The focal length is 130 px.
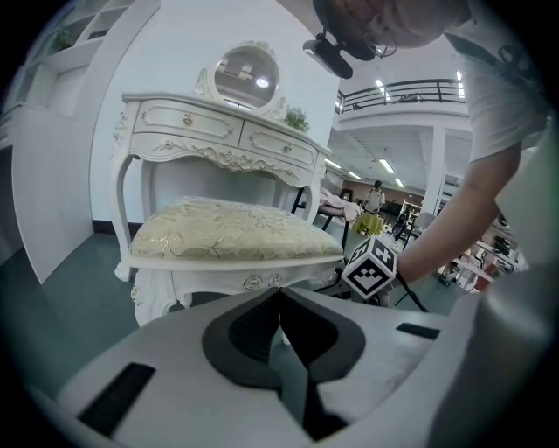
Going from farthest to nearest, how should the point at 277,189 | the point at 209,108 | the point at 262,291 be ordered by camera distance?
the point at 277,189
the point at 209,108
the point at 262,291

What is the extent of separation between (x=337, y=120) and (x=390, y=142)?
5.402 feet

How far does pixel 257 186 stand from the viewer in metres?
1.019

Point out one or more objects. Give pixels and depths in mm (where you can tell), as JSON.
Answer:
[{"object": "white dressing table", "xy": [218, 130], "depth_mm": 407}, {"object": "stool", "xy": [231, 232]}]

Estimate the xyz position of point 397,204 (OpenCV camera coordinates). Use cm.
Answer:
(584.6, -98.2, 517.2)

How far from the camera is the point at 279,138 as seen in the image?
515 mm

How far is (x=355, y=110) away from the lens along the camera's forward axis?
2.492 meters

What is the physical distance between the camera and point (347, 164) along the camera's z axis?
517.7 cm

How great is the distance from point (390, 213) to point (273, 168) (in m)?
7.440

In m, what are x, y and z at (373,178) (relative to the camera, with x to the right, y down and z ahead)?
(4.440, -2.171, 5.255)

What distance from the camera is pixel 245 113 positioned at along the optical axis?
1.355 ft

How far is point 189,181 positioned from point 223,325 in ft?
3.103

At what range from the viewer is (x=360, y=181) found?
575.0cm

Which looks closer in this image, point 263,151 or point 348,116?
point 263,151

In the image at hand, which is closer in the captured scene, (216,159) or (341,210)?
(216,159)

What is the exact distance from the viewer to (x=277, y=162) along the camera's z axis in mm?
554

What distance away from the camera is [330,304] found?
0.078 metres

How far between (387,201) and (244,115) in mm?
7736
